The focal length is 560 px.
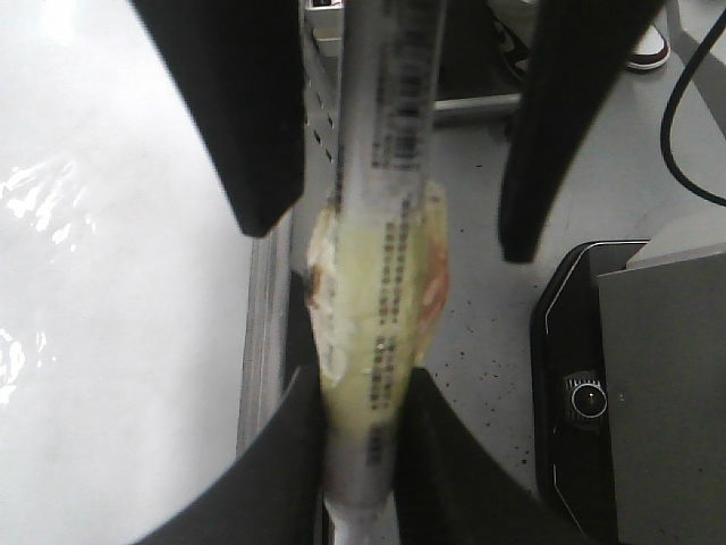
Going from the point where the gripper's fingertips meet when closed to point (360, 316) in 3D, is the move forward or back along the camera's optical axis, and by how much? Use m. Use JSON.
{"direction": "back", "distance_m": 0.019}

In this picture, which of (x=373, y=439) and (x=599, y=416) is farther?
(x=599, y=416)

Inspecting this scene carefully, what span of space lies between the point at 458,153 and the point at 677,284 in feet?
2.02

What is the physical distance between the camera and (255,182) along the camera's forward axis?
9.0 centimetres

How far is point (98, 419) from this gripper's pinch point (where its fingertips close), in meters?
0.15

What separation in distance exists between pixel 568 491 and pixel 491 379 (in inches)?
9.21

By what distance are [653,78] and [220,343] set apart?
3.865 ft

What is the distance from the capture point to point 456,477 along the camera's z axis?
0.07 metres

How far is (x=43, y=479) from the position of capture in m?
0.20

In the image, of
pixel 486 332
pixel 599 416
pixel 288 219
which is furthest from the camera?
pixel 486 332

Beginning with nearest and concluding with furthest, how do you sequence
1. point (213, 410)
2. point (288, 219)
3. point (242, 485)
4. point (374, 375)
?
point (242, 485) < point (374, 375) < point (213, 410) < point (288, 219)

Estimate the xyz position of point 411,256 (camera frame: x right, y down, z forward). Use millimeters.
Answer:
(8, 1, 95)

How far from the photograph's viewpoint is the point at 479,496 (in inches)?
2.78

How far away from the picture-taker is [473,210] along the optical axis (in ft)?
3.72

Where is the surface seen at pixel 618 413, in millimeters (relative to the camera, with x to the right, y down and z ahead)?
(353, 227, 781)

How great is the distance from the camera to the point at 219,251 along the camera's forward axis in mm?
262

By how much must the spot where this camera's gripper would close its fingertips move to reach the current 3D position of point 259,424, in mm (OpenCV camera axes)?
(-47, 46, 140)

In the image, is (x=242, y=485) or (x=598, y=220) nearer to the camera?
(x=242, y=485)

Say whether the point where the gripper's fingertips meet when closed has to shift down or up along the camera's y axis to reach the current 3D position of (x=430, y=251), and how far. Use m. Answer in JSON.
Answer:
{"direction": "up", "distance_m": 0.033}

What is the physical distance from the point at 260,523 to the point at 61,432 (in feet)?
0.59

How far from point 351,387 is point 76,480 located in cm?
16.1

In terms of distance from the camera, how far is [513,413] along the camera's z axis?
1013mm

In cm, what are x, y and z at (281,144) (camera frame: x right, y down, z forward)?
(-1.4, -1.8, 9.5)

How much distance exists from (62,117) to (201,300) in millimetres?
94

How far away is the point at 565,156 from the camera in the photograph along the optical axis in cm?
7.7

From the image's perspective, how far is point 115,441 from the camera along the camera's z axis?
22.0cm
